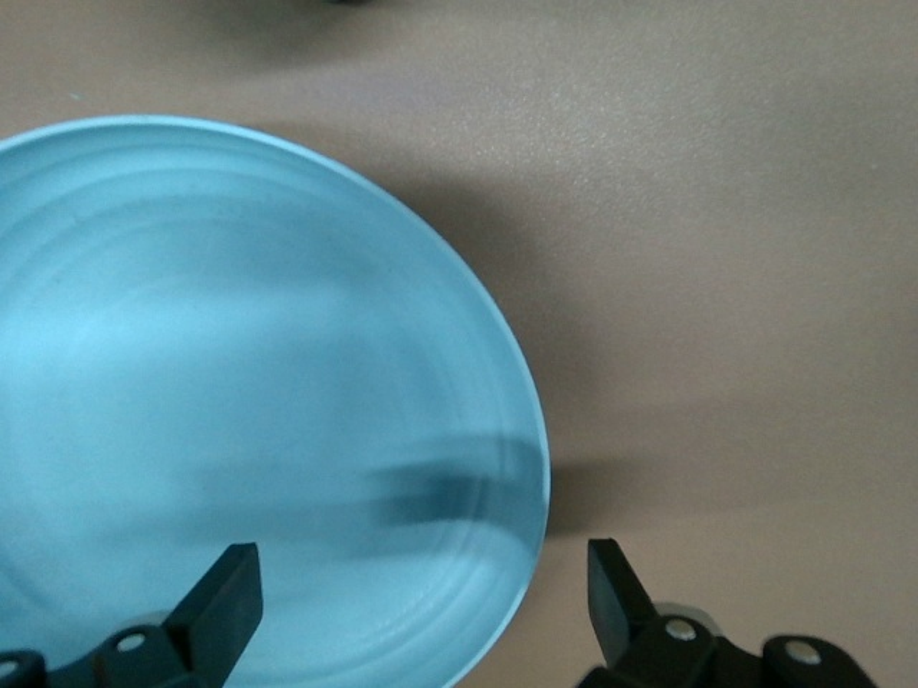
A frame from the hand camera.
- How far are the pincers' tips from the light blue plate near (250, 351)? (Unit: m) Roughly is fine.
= 0.08
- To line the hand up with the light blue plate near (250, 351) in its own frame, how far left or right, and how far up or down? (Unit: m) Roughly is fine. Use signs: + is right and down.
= -0.05, -0.06
